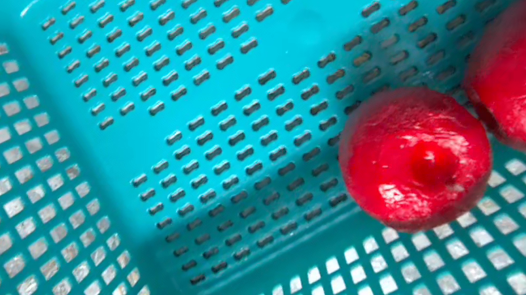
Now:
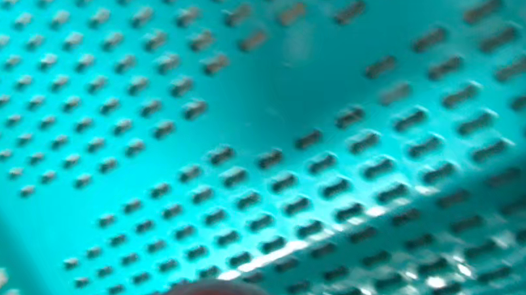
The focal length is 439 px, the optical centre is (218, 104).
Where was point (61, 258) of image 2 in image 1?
[130, 178]
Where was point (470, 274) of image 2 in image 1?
hidden
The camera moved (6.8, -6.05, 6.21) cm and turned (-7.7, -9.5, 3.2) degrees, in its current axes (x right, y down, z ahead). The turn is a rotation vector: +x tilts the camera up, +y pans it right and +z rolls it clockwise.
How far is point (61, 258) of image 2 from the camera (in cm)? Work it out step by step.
In image 1: (130, 178)
Lens distortion: small, but non-square pixels can throw off triangulation
Estimated depth: about 19.7 cm
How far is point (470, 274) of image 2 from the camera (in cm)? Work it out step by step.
In image 1: hidden, so can't triangulate
Estimated depth: about 14.0 cm
